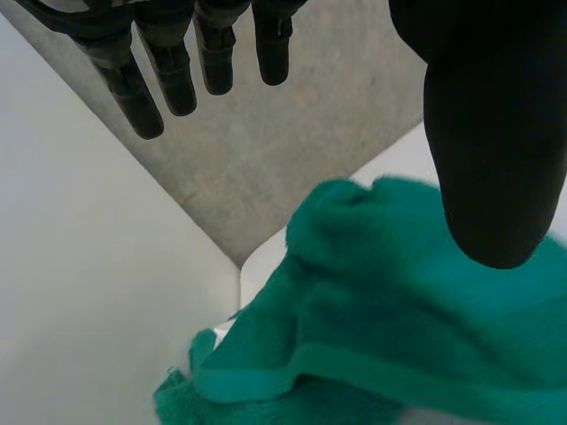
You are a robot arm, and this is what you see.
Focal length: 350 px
Which one is less deep in the scene, the green towel seen at [372, 336] or the surface at [198, 313]? Format: JSON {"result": "green towel seen at [372, 336]"}
From this vantage point, how far off is the surface at [56, 119]? I need it in m. Format: JSON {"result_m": 0.394}
Guess how far the surface at [501, 286] is from the lens. I need it in m. Format: JSON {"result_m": 0.177}
